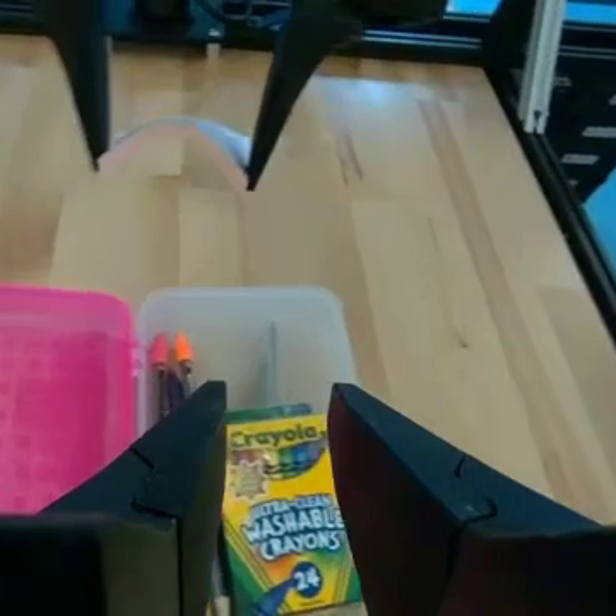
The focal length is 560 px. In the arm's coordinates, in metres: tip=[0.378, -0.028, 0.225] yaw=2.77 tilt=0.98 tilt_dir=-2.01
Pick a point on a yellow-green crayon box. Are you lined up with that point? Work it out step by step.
Yellow-green crayon box: pixel (290, 563)
Spot straight below the gripper: (204, 604)
Error right in the image ≈ 0.039 m
Error up in the image ≈ 0.012 m
Image right, in the arm's axes = (cos(yaw), sin(yaw)) = (cos(2.77), sin(2.77)) = (-0.932, 0.363)
Image up, in the arm's axes = (-sin(yaw), cos(yaw)) = (-0.363, -0.932)
Move = error right × image right + error up × image up = 0.039 × (-0.932, 0.363) + 0.012 × (-0.363, -0.932) = (-0.041, 0.003) m
Goal = tip + move = (0.378, -0.028) + (-0.041, 0.003) = (0.337, -0.025) m
Length of the move = √((-0.041)² + 0.003²) = 0.041 m
Lined up (within 0.02 m)? 0.041 ≥ 0.02, so no
